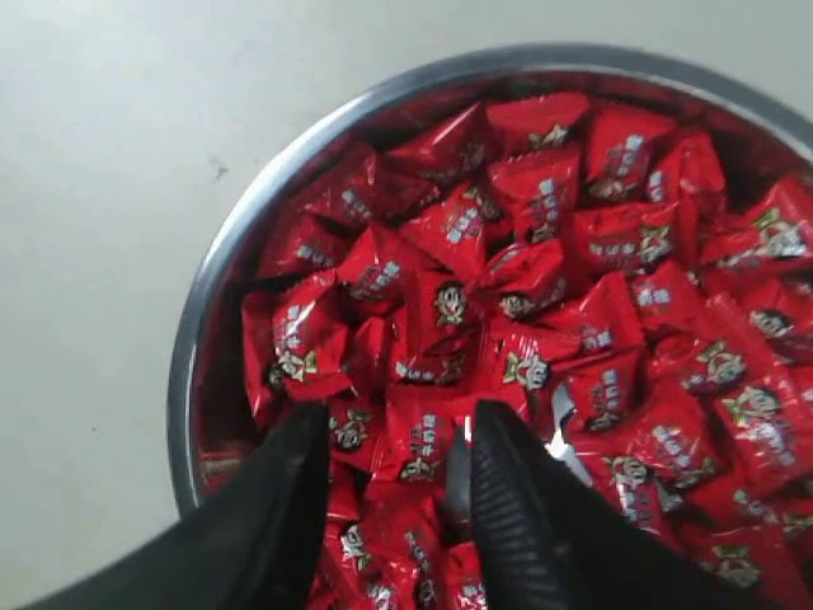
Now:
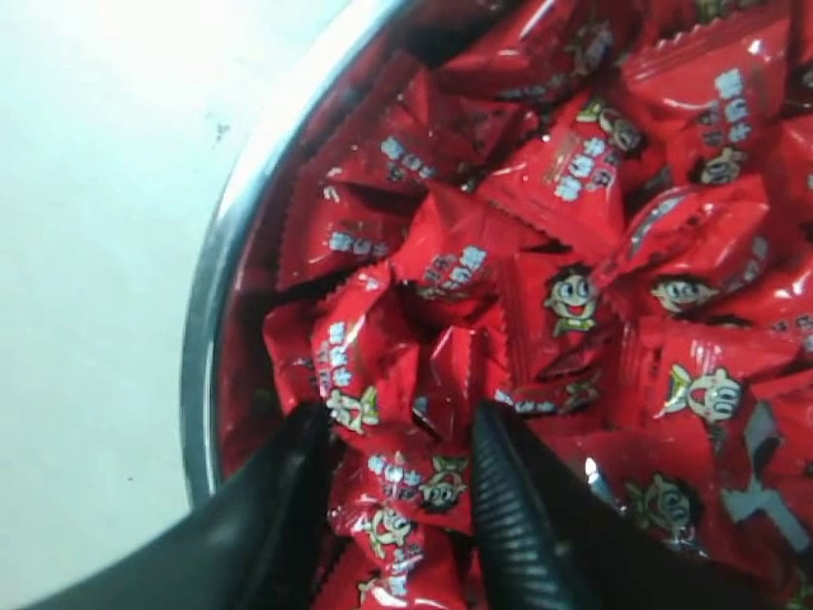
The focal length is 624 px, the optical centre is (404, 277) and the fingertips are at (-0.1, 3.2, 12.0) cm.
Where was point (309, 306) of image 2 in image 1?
[272, 296]
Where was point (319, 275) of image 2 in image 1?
[286, 272]
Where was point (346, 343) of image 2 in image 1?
[299, 319]
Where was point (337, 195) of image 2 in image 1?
[307, 221]
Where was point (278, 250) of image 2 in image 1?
[262, 253]
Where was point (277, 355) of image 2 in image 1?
[248, 324]
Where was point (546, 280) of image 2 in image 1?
[436, 289]
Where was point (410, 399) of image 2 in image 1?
[339, 363]
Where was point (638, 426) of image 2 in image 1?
[486, 392]
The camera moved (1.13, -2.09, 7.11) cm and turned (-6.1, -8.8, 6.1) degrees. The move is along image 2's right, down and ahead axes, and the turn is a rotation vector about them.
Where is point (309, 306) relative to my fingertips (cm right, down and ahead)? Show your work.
Same point in image 1: (272, 296)
Lens distortion: small
Corrected for the turn = (272, 296) rotated by (6.1, 8.8, -6.1) degrees = (369, 238)
Shift in y = 238 - 306 = -68 px
Pixels from centre = 238 - 277 = -39 px
Depth = (focal length · move down - pixels from centre · move ahead) / shift = (624 · (-2.09) - (-39) · 7.11) / (-68) = (-1304.16 - (-277.29)) / (-68) = -1026.87 / (-68) = 15.1 cm
Right of the camera = (x - centre x) · depth / focal length = (309 - 404) · 15.1 / 624 = -2.3 cm
Down from the camera = (y - centre y) · depth / focal length = (306 - 277) · 15.1 / 624 = 0.7 cm
From the fingertips = (right, down, depth) - fingertips = (-2.3, 0.7, 15.1) - (-0.1, 3.2, 12.0) = (-2.2, -2.5, 3.1) cm
Is that point where the fingertips would close? no
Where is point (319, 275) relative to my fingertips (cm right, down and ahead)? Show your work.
Same point in image 1: (286, 272)
Lens distortion: small
Corrected for the turn = (286, 272) rotated by (6.1, 8.8, -6.1) degrees = (379, 213)
Shift in y = 213 - 275 = -62 px
Pixels from centre = 213 - 277 = -64 px
Depth = (focal length · move down - pixels from centre · move ahead) / shift = (624 · (-2.09) - (-64) · 7.11) / (-62) = (-1304.16 - (-455.04)) / (-62) = -849.12 / (-62) = 13.7 cm
Right of the camera = (x - centre x) · depth / focal length = (319 - 404) · 13.7 / 624 = -1.9 cm
Down from the camera = (y - centre y) · depth / focal length = (275 - 277) · 13.7 / 624 = 0.0 cm
From the fingertips = (right, down, depth) - fingertips = (-1.9, 0.0, 13.7) - (-0.1, 3.2, 12.0) = (-1.8, -3.2, 1.7) cm
Is that point where the fingertips would close? no
